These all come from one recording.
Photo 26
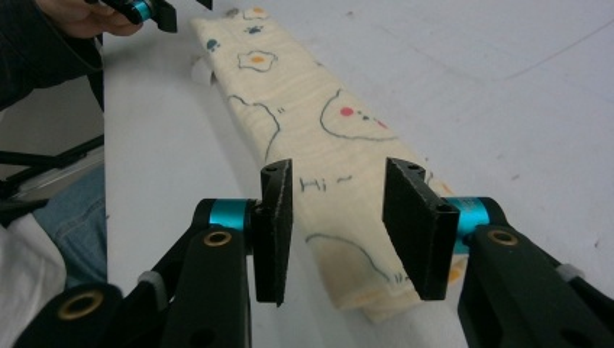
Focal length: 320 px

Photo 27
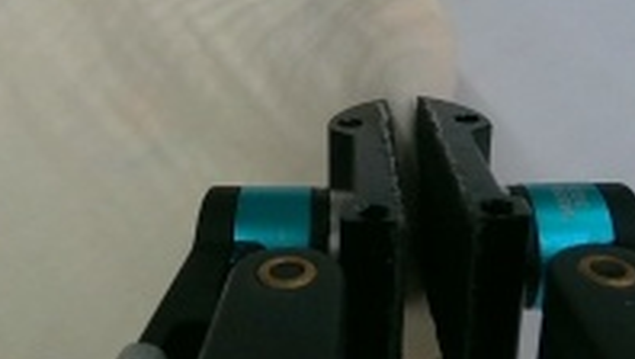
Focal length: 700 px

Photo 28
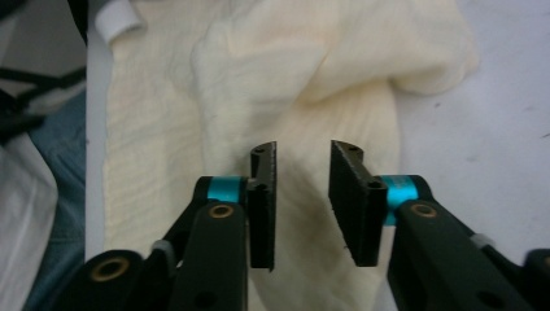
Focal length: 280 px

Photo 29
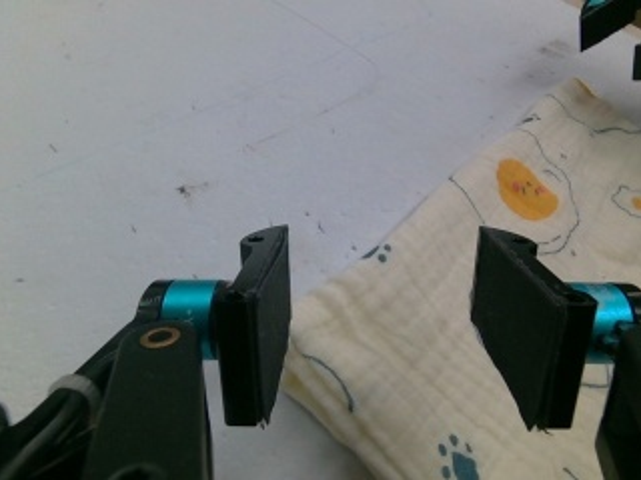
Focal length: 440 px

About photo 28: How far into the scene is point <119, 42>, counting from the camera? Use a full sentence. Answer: The range from the camera to point <119, 42> is 9.7 inches.
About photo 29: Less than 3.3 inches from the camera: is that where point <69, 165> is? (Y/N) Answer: N
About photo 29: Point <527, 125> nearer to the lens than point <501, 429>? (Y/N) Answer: N
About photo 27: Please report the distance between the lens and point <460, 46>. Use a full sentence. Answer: The scene depth at point <460, 46> is 6.8 inches.
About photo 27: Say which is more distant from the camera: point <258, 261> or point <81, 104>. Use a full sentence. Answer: Ranking point <258, 261> and point <81, 104> by depth, the farther comes out as point <81, 104>.
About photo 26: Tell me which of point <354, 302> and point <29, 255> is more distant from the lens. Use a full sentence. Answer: For point <354, 302> versus point <29, 255>, the deeper object is point <29, 255>.
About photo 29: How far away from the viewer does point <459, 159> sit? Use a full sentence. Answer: The estimated depth of point <459, 159> from the camera is 9.3 inches.
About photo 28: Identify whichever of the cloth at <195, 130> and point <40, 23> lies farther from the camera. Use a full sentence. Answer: Of the cloth at <195, 130> and point <40, 23>, the more distant from the viewpoint is point <40, 23>.
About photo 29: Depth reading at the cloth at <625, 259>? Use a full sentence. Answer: The depth of the cloth at <625, 259> is 8.3 inches.
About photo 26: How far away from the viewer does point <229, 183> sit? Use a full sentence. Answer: The scene depth at point <229, 183> is 8.2 inches.
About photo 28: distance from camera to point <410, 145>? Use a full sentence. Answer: Point <410, 145> lies at roughly 5.2 inches from the camera.
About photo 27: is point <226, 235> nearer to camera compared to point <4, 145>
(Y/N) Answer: Y
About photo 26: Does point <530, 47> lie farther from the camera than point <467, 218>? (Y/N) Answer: Y
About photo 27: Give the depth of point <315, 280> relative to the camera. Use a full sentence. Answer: The z-distance from the camera to point <315, 280> is 2.7 inches.
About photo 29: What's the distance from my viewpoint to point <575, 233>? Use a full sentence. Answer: The distance from the camera to point <575, 233> is 8.5 inches.
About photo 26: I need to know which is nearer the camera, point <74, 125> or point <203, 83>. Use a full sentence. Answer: Of point <203, 83> and point <74, 125>, the one nearer the lens is point <203, 83>.
